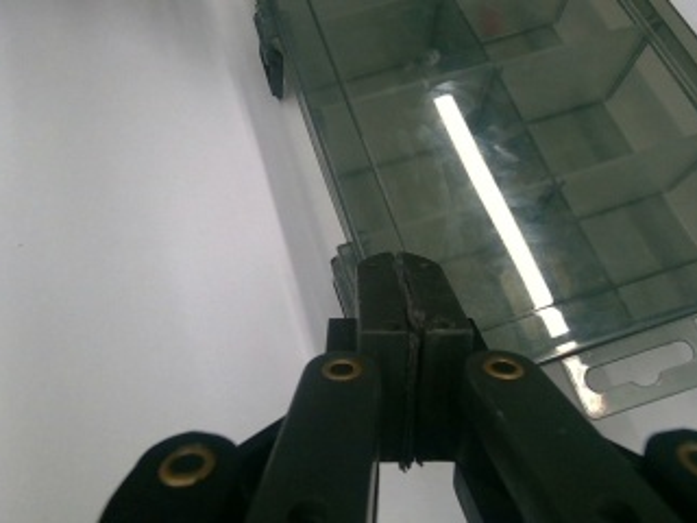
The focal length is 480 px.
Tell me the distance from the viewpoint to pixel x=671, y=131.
16.9 cm
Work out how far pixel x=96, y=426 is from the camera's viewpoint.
16.5 cm
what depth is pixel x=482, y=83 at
16.2 cm
